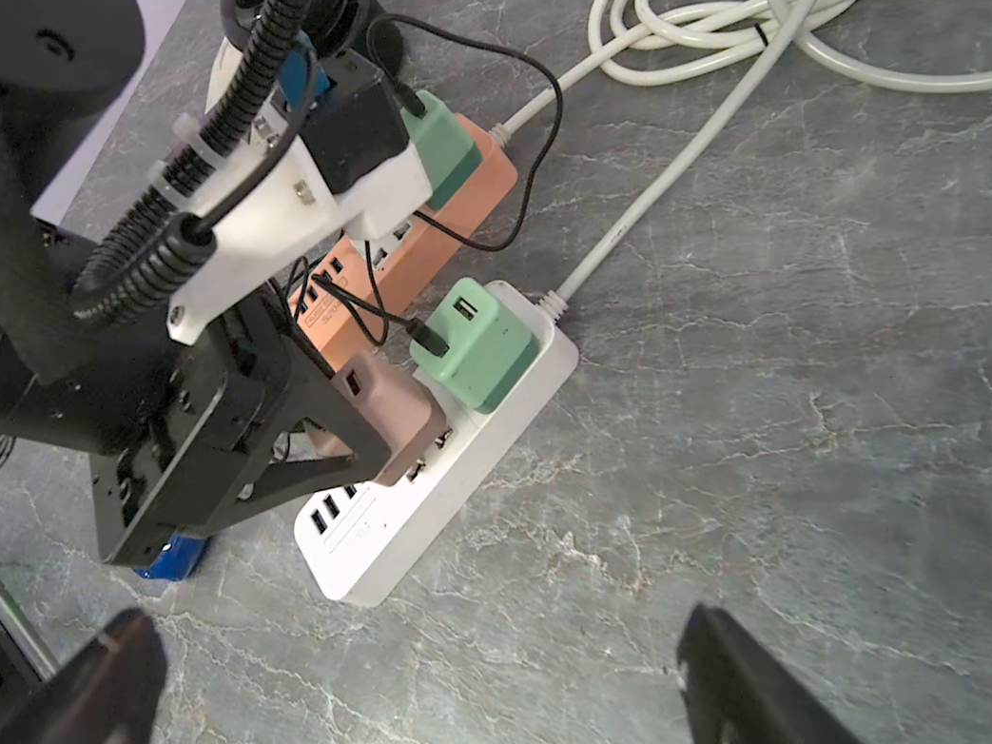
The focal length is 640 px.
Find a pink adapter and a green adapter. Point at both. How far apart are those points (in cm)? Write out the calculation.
Pink adapter: at (386, 413), depth ≈ 24.8 cm
Green adapter: at (479, 343), depth ≈ 25.7 cm
Offset across the image ≈ 4.4 cm
Depth offset = 25.7 − 24.8 = 0.9 cm
Total distance = √(offset across the image² + depth offset²) = √(4.4² + 0.9²) = 4.5 cm
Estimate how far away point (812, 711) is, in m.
0.069
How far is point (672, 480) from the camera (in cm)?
26.5
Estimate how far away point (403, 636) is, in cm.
29.8
